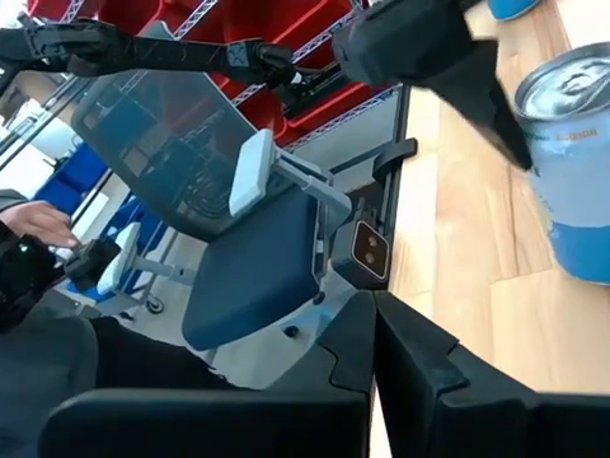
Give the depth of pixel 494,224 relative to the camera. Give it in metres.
Pixel 494,224 sits about 0.317 m away.
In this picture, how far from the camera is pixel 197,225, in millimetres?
1435 mm or so.
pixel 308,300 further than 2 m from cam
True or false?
false
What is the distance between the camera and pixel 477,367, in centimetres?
It's about 6.3 cm away.
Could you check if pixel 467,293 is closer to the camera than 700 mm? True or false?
true
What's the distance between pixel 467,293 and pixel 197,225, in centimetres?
Approximately 123.7 cm.
